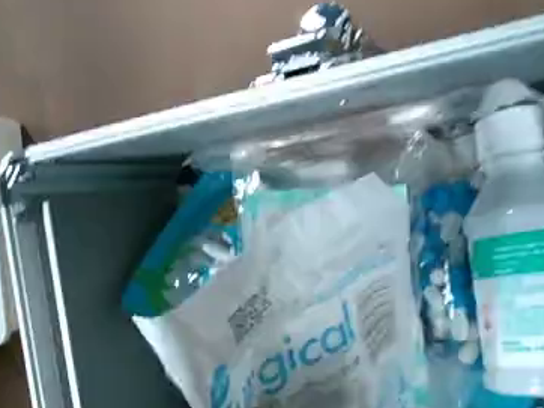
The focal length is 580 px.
Of the surgical packet @ 304,337 and the disinfectant @ 532,262, the one with the larger depth is the disinfectant.
The camera sees point 221,381 at a depth of 0.13m.
Between point 322,324 and point 347,155, the one that comes first in depth is point 322,324.
